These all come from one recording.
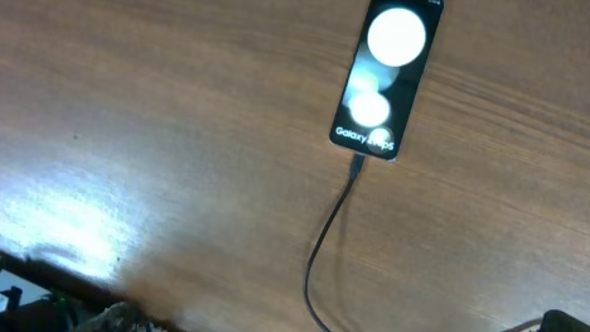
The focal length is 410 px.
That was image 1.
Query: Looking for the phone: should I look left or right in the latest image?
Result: Right
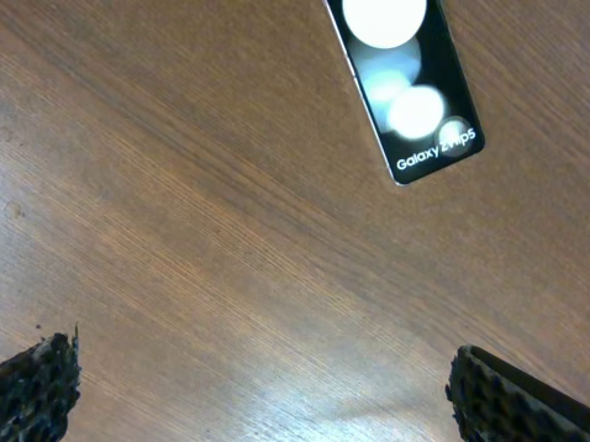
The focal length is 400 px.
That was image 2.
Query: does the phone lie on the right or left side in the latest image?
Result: Right
